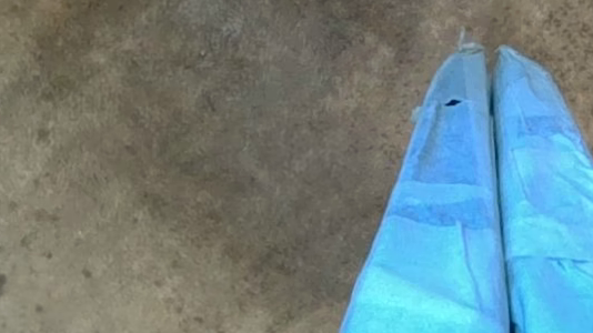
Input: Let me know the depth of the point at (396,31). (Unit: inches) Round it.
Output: 18in
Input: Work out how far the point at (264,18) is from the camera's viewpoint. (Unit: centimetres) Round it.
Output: 46cm
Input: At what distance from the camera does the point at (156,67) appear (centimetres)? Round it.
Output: 49cm
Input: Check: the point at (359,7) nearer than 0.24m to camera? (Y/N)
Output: N
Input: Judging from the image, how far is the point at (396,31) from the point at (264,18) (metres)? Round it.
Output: 0.08m
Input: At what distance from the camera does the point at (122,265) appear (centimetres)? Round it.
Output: 57cm
